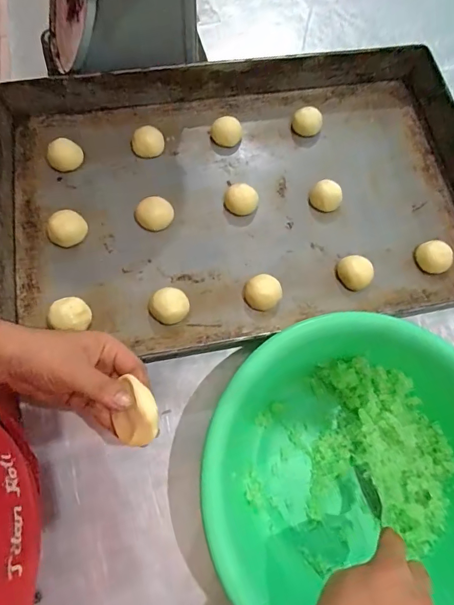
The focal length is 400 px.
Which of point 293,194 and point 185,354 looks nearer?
point 185,354

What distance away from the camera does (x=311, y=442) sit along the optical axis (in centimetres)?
48.4

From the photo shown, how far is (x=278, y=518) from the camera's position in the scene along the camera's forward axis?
463 mm

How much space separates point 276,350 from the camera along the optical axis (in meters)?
0.41

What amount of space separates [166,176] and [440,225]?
0.41m

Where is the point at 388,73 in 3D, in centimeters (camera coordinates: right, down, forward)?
(25.6, -36.3, 60.5)

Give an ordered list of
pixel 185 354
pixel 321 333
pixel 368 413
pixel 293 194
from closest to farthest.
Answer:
pixel 321 333 → pixel 368 413 → pixel 185 354 → pixel 293 194

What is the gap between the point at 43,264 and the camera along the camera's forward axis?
21.02 inches

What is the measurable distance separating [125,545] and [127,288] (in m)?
0.30

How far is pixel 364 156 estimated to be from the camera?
609mm

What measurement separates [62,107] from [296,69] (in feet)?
1.17

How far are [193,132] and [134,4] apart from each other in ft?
0.58

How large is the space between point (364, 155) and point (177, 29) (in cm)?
34.4

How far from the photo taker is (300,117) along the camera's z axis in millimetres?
591

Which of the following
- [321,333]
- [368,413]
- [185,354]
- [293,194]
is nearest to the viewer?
[321,333]

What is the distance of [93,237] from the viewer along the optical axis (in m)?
0.55

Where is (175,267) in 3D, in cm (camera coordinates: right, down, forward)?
(-7.0, -4.9, 54.4)

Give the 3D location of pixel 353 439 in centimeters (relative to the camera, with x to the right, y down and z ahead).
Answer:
(14.7, 15.8, 46.9)

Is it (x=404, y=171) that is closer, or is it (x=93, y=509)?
(x=93, y=509)

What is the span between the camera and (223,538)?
0.36m

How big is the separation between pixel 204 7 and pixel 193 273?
472 millimetres

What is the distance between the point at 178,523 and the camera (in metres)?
0.46

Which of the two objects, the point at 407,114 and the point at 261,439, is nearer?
the point at 261,439
